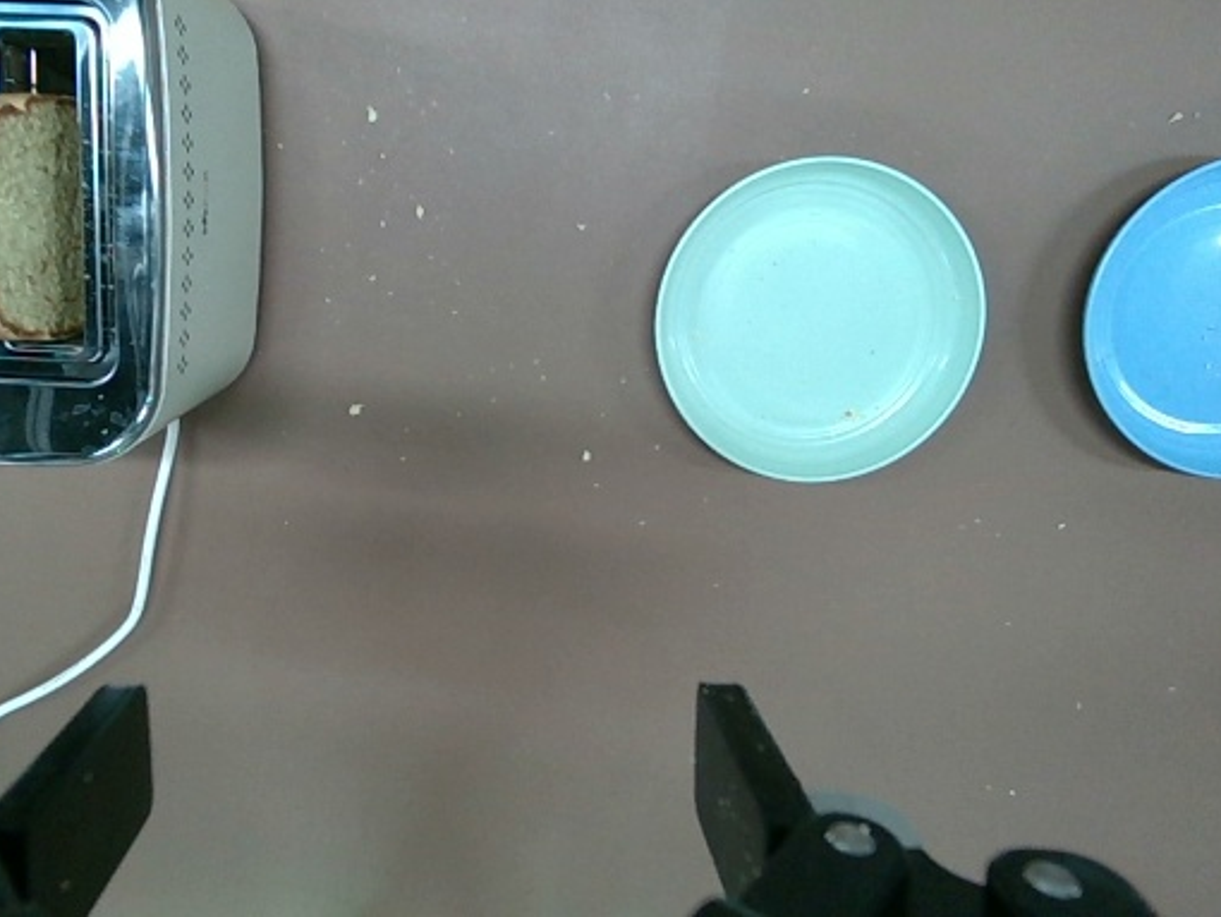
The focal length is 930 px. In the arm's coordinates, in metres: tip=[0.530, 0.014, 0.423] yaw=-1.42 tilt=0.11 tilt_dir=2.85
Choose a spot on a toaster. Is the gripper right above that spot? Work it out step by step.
Toaster: pixel (202, 175)
Going straight down, the gripper lands at: (499, 324)
Gap right in the picture: about -0.138 m
Gap up in the picture: about 0.095 m
Picture right, in the arm's axes = (cos(yaw), sin(yaw)) = (cos(-1.42), sin(-1.42)) = (0.150, -0.989)
Picture up, in the arm's axes = (-sin(yaw), cos(yaw)) = (0.989, 0.150)
Move = gap right * picture right + gap up * picture up = -0.138 * (0.150, -0.989) + 0.095 * (0.989, 0.150) = (0.073, 0.151) m
Target = tip + move = (0.530, 0.014) + (0.073, 0.151) = (0.603, 0.165) m
Length of the move = sqrt(0.073^2 + 0.151^2) = 0.168 m
Lined up (within 0.02 m)? 0.168 >= 0.02, so no
